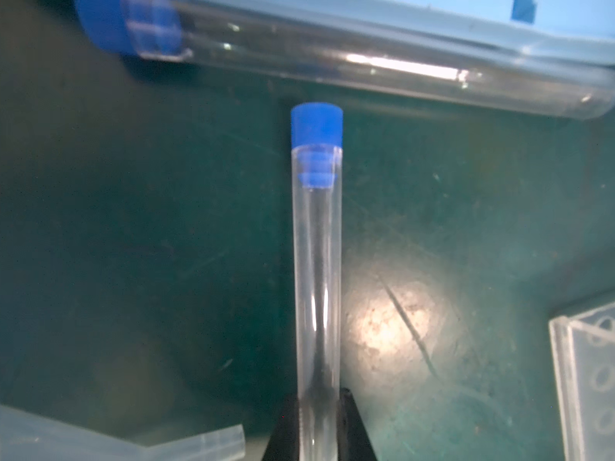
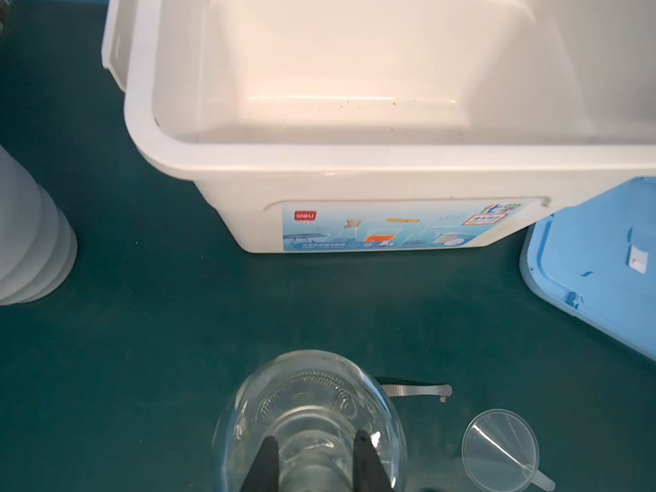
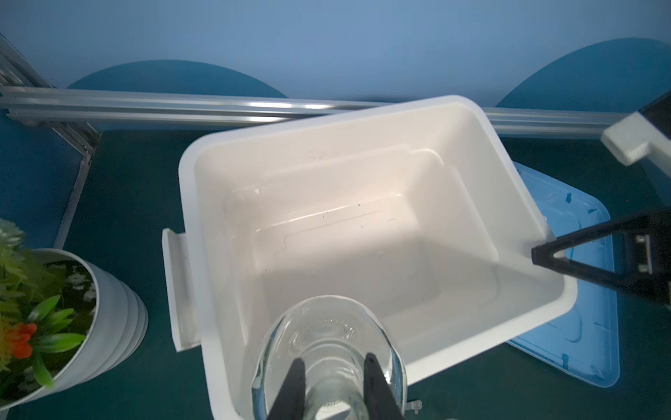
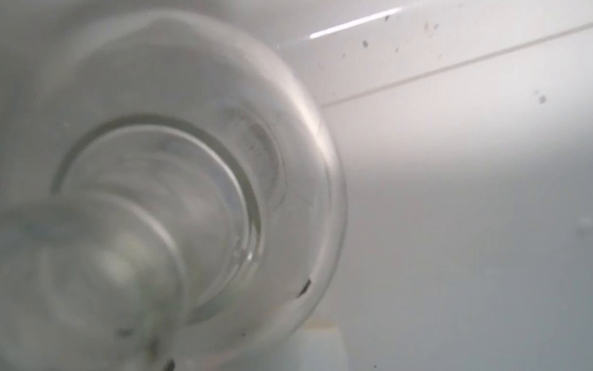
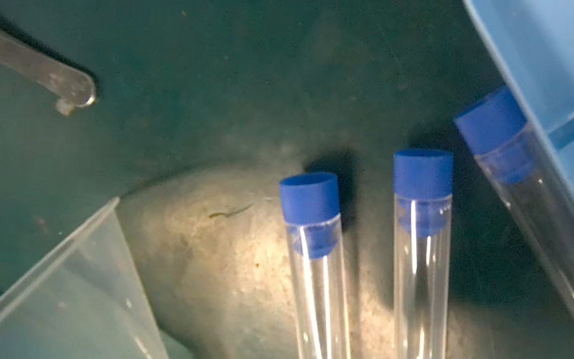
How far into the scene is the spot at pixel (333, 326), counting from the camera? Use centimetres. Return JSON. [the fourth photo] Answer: {"estimate_cm": 12.5}
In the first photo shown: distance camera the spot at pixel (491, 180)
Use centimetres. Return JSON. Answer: {"estimate_cm": 9.2}
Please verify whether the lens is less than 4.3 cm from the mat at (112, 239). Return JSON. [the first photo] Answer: {"estimate": false}
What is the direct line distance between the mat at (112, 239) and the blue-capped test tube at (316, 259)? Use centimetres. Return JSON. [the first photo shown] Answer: {"estimate_cm": 6.5}
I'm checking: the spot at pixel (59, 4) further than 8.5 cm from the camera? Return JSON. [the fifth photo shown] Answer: {"estimate": true}
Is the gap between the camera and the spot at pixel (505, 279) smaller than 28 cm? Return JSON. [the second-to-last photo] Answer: {"estimate": true}
